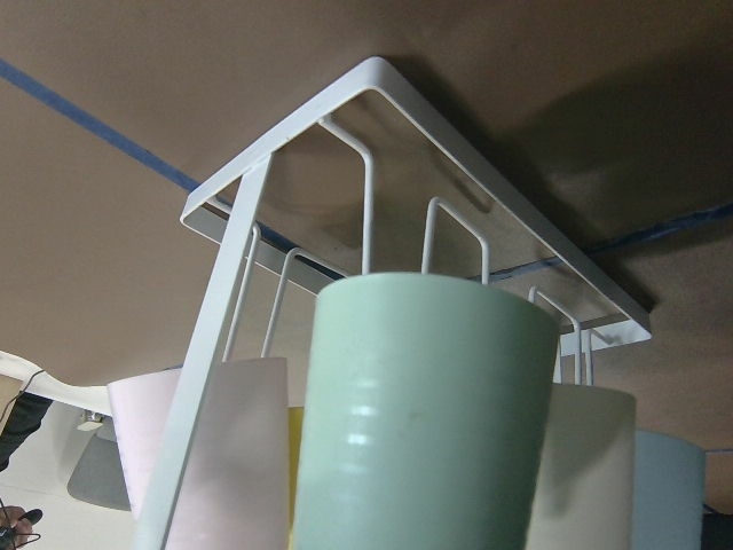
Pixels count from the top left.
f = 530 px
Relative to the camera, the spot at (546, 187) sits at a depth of 0.221 m.
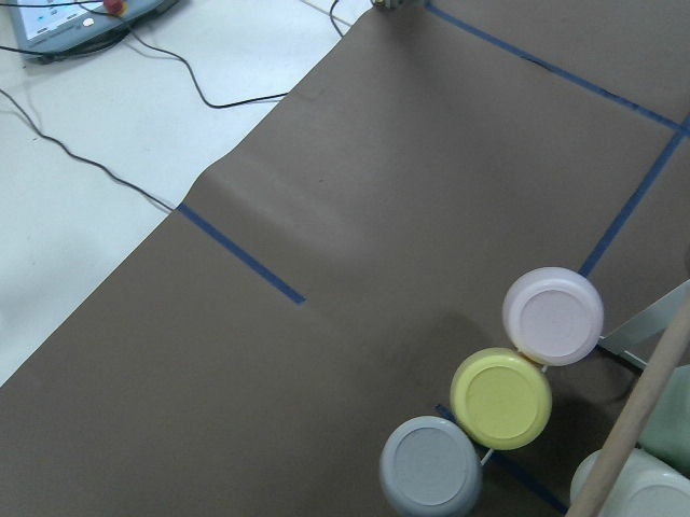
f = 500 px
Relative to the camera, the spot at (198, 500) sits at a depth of 0.457 m.
